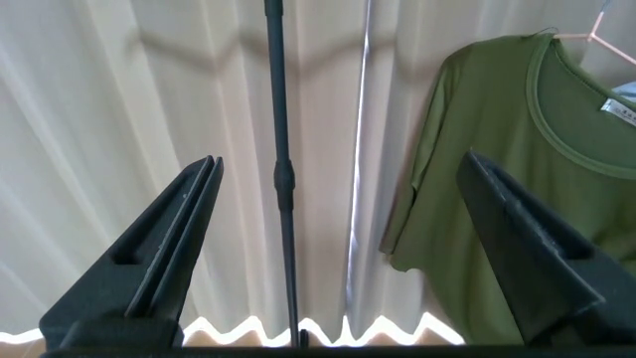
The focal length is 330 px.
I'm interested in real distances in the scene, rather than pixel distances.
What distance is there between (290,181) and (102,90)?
37.5cm

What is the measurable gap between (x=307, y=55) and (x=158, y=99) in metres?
0.283

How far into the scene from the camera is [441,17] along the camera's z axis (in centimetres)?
47.9

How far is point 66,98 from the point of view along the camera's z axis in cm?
58.1

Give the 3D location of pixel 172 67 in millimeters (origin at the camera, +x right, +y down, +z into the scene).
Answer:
(-240, -187, 543)

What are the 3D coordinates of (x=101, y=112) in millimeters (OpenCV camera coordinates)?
(-396, -122, 597)

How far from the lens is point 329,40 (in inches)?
19.70

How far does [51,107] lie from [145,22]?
0.878 ft

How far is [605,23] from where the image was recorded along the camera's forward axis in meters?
0.473

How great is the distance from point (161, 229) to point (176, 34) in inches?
19.60

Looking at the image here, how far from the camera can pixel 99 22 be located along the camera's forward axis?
1.636ft

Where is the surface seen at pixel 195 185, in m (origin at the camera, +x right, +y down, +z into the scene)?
(-0.049, 0.003, 0.132)

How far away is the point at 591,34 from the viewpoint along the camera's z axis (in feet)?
1.565

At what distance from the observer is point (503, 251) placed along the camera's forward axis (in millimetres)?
125

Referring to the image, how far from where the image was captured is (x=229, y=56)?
20.69 inches

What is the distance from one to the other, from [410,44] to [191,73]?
365 mm

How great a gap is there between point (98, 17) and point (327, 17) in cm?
35.1

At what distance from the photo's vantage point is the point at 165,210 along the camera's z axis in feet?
0.387
